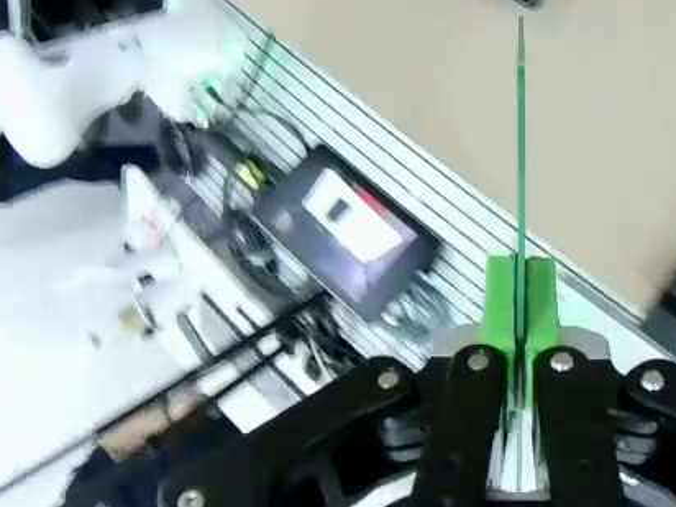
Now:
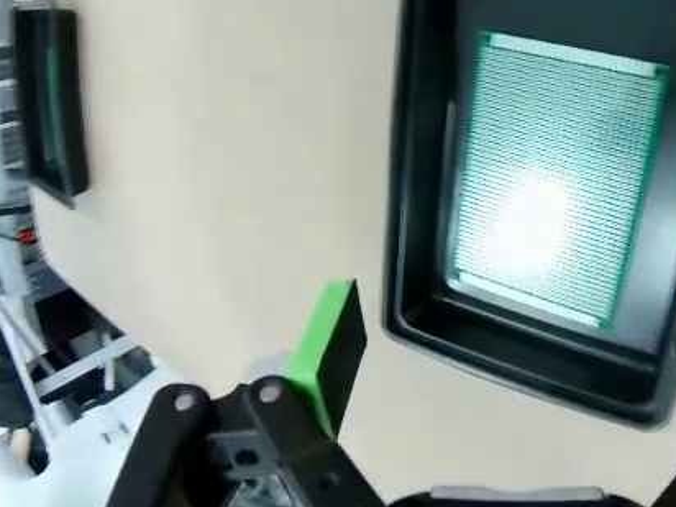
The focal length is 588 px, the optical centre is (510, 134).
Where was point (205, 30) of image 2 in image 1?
out of view
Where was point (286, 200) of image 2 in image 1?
out of view
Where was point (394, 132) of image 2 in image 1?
out of view
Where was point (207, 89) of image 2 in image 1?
out of view
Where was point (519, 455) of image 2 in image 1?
[444, 40]
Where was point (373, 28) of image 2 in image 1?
out of view
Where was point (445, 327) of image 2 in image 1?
out of view
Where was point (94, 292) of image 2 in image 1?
out of view
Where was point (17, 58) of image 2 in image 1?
out of view
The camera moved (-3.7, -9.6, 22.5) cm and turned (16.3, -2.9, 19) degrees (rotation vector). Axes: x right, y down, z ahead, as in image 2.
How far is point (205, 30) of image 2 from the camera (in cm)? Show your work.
Match in image 1: out of view, so can't triangulate
Depth by eye ~ 32.8 cm
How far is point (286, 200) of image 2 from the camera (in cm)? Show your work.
Match in image 1: out of view, so can't triangulate
Depth by eye ~ 32.4 cm
